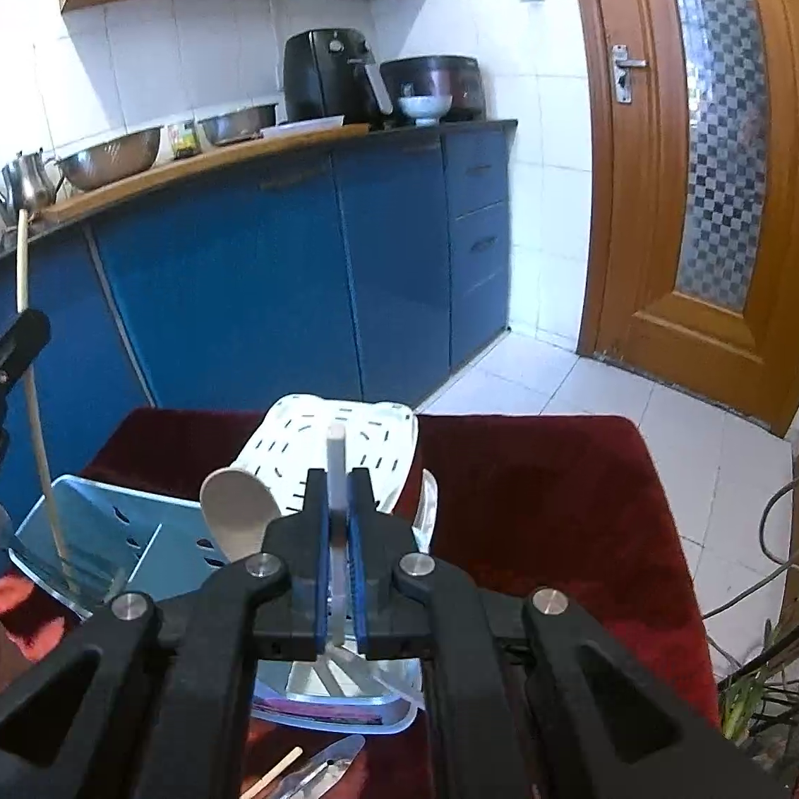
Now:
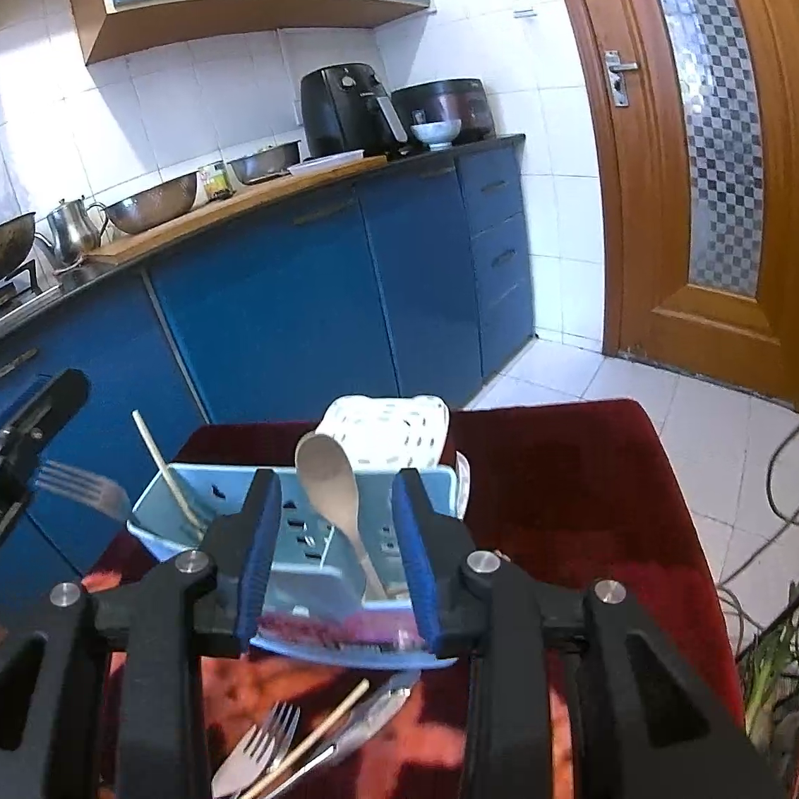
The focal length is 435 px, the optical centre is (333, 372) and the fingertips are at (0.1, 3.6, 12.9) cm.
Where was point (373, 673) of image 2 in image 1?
[308, 737]
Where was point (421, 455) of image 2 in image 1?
[382, 479]
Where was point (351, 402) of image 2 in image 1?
[299, 403]
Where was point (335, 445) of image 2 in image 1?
[255, 476]
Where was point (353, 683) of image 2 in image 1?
[284, 748]
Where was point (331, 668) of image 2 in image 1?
[259, 723]
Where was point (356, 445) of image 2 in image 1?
[301, 458]
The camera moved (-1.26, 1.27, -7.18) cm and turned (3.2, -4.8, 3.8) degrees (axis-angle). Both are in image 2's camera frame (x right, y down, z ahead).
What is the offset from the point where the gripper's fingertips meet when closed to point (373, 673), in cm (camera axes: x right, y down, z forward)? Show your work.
Match in image 1: (308, 737)
Lens distortion: too large to triangulate
Estimated depth ≈ 24.7 cm
Right of the camera ≈ 2.8 cm
Down from the camera ≈ 20.8 cm
From the fingertips = (right, down, depth) - fingertips = (2.8, 20.8, 24.7) - (0.1, 3.6, 12.9) = (2.7, 17.2, 11.8) cm
Between the fingers? no
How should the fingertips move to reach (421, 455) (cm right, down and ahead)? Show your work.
Match in image 1: (382, 479)
Lens distortion: small
Corrected for the turn = (382, 479) rotated by (-3.2, 4.8, -3.8) degrees = (428, 502)
Disparity in y = 502 - 455 = 47 px
Pixels from centre = 502 - 372 = 130 px
Depth = (focal length × move down - pixels from centre × move ahead) / disparity = (435 × 1.27 - 130 × (-7.18)) / 47 = (552.45 - (-933.4)) / 47 = 1485.85 / 47 = 31.6 cm
Right of the camera ≈ 6.5 cm
Down from the camera ≈ 6.2 cm
From the fingertips = (right, down, depth) - fingertips = (6.5, 6.2, 31.6) - (0.1, 3.6, 12.9) = (6.4, 2.6, 18.7) cm
Between the fingers? no
